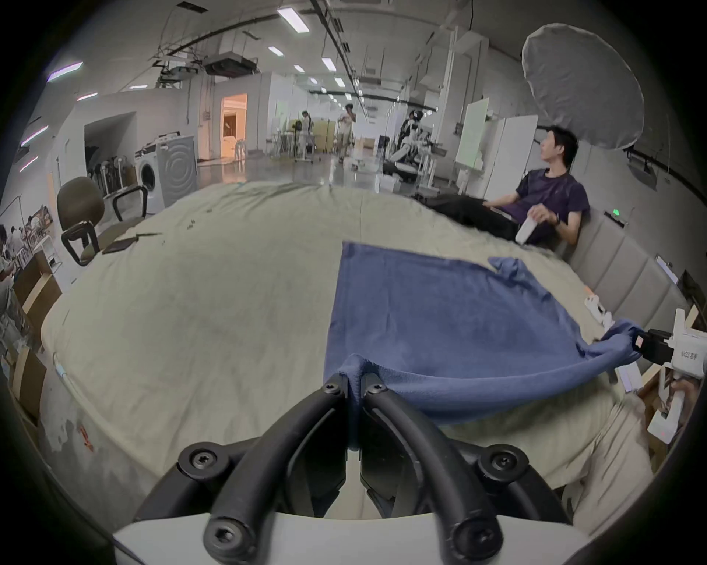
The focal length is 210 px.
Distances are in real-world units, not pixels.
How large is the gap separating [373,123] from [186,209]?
6.846 meters

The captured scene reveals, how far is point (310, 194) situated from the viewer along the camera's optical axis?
82.1 centimetres

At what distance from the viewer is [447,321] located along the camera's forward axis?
0.340 m

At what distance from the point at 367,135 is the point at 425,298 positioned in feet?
23.121

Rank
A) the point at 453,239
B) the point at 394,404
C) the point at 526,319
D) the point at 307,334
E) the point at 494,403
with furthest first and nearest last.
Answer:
the point at 453,239 > the point at 526,319 > the point at 307,334 > the point at 494,403 > the point at 394,404

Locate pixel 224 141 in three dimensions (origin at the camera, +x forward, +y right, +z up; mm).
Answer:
(5010, -4280, 4719)

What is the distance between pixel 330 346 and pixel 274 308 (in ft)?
0.366

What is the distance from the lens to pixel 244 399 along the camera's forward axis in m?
0.197

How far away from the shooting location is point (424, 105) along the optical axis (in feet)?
15.822

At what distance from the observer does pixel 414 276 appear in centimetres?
43.2

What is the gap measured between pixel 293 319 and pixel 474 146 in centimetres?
436.0

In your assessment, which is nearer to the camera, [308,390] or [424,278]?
[308,390]

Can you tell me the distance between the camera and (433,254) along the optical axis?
0.533m

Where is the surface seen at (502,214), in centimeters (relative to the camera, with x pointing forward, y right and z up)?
(77.6, 68.1, 31.7)

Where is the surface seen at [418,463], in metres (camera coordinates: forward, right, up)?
(0.046, 0.020, -0.055)

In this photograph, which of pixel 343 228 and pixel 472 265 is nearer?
pixel 472 265

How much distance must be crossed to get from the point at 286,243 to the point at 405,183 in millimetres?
3883

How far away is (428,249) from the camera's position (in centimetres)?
54.8

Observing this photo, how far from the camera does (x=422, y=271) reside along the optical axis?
0.448 m

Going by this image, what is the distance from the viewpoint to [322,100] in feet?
16.125

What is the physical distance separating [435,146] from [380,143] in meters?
2.983

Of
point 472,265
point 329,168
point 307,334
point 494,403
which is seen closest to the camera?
point 494,403

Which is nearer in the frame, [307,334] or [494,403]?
[494,403]
